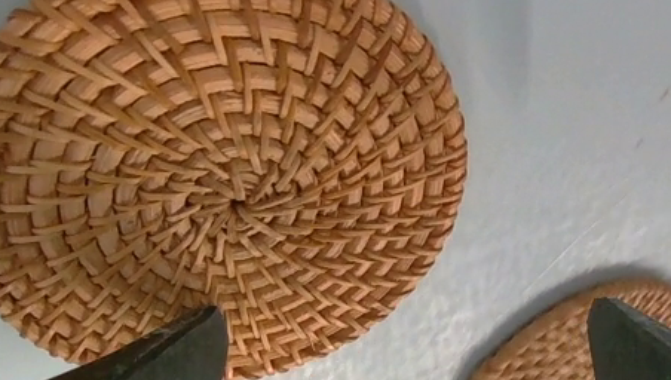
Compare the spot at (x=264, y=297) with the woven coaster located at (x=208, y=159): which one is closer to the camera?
I'd say the woven coaster located at (x=208, y=159).
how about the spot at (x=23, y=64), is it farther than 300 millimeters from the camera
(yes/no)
no
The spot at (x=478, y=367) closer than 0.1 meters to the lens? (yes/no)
no
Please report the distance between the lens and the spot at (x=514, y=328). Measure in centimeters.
19.9 centimeters or so.
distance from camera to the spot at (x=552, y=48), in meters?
The depth is 0.147 meters.
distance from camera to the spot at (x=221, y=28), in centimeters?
I'd say 11.9 centimeters.
